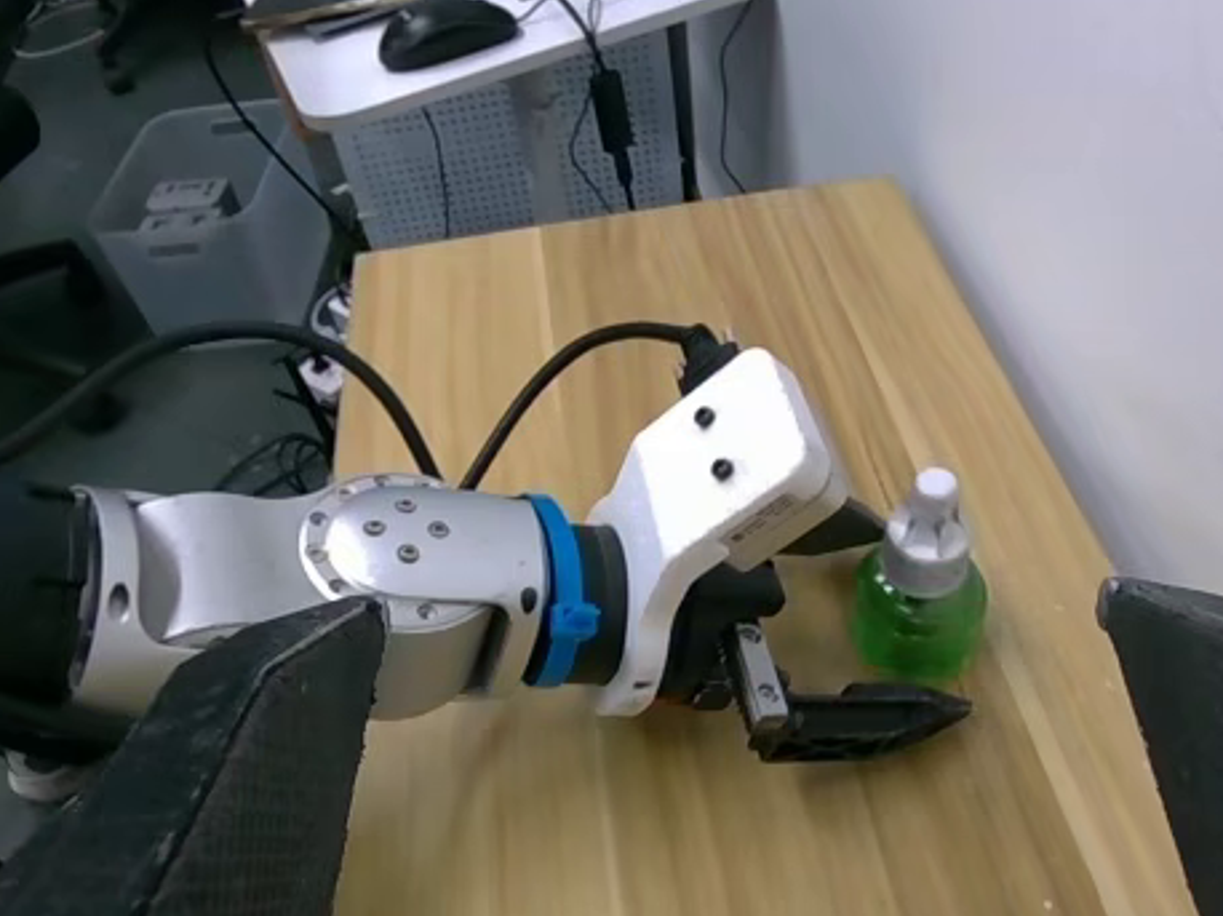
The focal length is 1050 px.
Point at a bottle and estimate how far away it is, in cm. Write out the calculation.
Position in the image: (922, 596)
Edge pixels: (858, 575), (981, 575)
Size in pixels = 981 − 858 = 123 px
True size ≈ 3.8 cm
Depth = focal length × true size / size in pixels = 1050 × 3.8 / 123 = 32.4 cm
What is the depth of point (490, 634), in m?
0.281
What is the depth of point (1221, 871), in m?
0.084
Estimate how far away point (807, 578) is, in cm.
37.9
